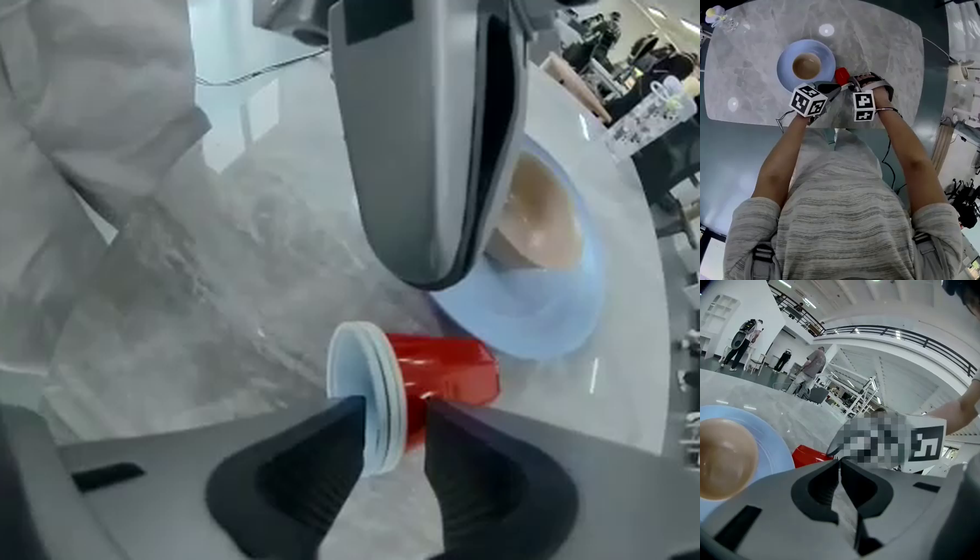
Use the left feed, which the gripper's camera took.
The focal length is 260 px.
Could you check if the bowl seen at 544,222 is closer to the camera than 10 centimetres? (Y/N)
N

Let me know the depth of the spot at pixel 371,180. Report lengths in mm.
59 millimetres

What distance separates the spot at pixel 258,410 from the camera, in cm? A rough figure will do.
15 centimetres

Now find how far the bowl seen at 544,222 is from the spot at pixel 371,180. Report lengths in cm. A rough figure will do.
22 centimetres

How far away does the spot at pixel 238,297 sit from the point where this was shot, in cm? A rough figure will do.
17 centimetres

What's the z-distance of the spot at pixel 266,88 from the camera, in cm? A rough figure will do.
22 centimetres

